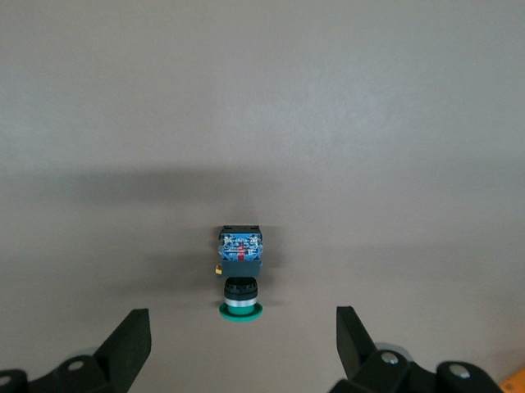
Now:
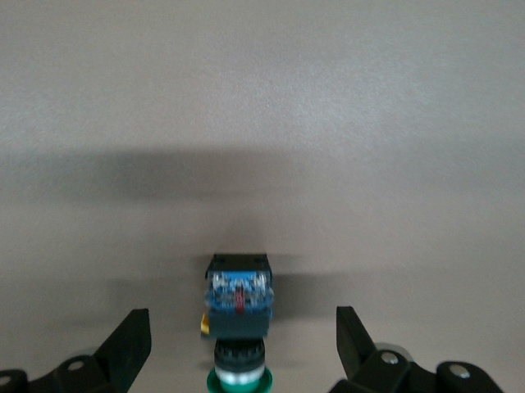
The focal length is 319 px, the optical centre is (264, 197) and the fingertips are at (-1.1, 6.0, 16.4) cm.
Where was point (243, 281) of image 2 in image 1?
[244, 239]
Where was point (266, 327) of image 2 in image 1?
[258, 270]
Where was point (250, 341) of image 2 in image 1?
[248, 279]
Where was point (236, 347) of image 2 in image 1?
[239, 283]
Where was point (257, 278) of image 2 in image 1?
[253, 238]
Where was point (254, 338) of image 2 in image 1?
[250, 277]
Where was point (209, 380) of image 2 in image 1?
[221, 308]
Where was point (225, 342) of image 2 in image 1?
[231, 280]
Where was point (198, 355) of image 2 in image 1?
[211, 297]
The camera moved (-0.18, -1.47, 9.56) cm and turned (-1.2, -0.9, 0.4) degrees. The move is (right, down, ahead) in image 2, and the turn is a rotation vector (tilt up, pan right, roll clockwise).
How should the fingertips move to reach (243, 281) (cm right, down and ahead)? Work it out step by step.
Match in image 1: (244, 239)
Lens distortion: small
With the camera's turn undone = (244, 239) rotated by (1.2, 0.9, -0.4) degrees = (249, 232)
Disparity in y = 232 − 281 = -49 px
Pixels from centre = 232 − 197 = 35 px
Depth = (focal length × move down − pixels from centre × move ahead) ÷ disparity = (319 × (-1.47) − 35 × 9.56) ÷ (-49) = (-468.93 − 334.6) ÷ (-49) = -803.53 ÷ (-49) = 16.4 cm
Right of the camera = (x − centre x) × depth ÷ focal length = (243 − 264) × 16.4 ÷ 319 = -1.1 cm
Down from the camera = (y − centre y) × depth ÷ focal length = (281 − 197) × 16.4 ÷ 319 = 4.3 cm
Offset = (right, down, depth) − fingertips = (-1.1, 4.3, 16.4) − (-1.1, 6.0, 16.4) = (0.0, -1.7, 0.0) cm
If I closed now, would that point be between the fingertips? maybe
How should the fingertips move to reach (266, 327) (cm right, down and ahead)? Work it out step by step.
Match in image 1: (258, 270)
Lens distortion: small
With the camera's turn undone = (258, 270) rotated by (1.2, 0.9, -0.4) degrees = (264, 263)
Disparity in y = 263 − 327 = -64 px
Pixels from centre = 263 − 197 = 66 px
Depth = (focal length × move down − pixels from centre × move ahead) ÷ disparity = (319 × (-1.47) − 66 × 9.56) ÷ (-64) = (-468.93 − 630.96) ÷ (-64) = -1099.89 ÷ (-64) = 17.2 cm
Right of the camera = (x − centre x) × depth ÷ focal length = (266 − 264) × 17.2 ÷ 319 = 0.1 cm
Down from the camera = (y − centre y) × depth ÷ focal length = (327 − 197) × 17.2 ÷ 319 = 7.0 cm
Offset = (right, down, depth) − fingertips = (0.1, 7.0, 17.2) − (-1.1, 6.0, 16.4) = (1.2, 1.0, 0.8) cm
If I closed now, would that point be between the fingertips? maybe
